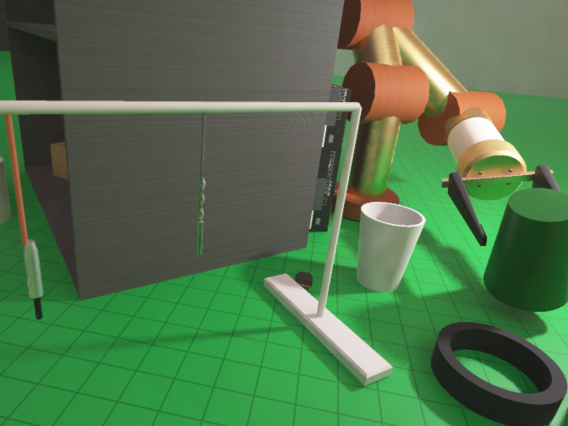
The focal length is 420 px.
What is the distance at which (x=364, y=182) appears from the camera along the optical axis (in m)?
0.67

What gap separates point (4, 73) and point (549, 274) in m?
2.26

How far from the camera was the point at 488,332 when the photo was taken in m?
0.40

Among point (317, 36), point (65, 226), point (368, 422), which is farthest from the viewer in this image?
point (65, 226)

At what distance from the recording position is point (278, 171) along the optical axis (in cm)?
49.1

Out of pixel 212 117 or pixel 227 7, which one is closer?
pixel 227 7

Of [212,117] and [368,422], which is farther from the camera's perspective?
[212,117]

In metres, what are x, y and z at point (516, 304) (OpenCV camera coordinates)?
(0.237, 0.094, 0.454)

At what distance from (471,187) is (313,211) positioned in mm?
207

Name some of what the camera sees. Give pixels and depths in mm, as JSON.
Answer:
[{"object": "cup", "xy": [386, 243], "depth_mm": 459}]

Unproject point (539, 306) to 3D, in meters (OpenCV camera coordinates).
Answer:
(0.255, 0.094, 0.446)

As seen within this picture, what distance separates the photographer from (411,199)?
2.643 feet

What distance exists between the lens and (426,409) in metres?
0.34

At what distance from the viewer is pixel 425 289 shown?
507 millimetres

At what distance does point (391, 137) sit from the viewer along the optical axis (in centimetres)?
65.0

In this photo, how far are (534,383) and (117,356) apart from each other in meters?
0.35

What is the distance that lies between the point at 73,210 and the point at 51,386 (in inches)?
5.80

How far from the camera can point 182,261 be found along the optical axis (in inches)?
18.00
